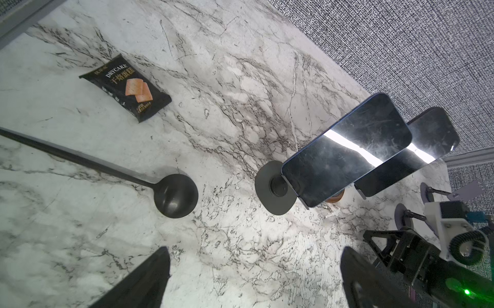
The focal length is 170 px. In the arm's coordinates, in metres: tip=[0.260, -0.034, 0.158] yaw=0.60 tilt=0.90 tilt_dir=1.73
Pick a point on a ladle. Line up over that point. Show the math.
Ladle: at (174, 195)
Going straight down, the gripper lands at: (197, 234)
Error right in the picture ≈ -0.033 m
Error up in the picture ≈ 0.041 m
Picture right, in the arm's axes = (cos(yaw), sin(yaw)) = (cos(0.60), sin(0.60)) = (0.825, 0.565)
Picture up, in the arm's axes = (-sin(yaw), cos(yaw)) = (-0.565, 0.825)
Move = error right * picture right + error up * picture up = -0.033 * (0.825, 0.565) + 0.041 * (-0.565, 0.825) = (-0.050, 0.015) m
Goal = tip + move = (0.260, -0.034) + (-0.050, 0.015) = (0.210, -0.019) m
Distance to move = sqrt((-0.050)^2 + 0.015^2) = 0.052 m
Lined up before moving (within 0.02 m)? 0.052 >= 0.02, so no
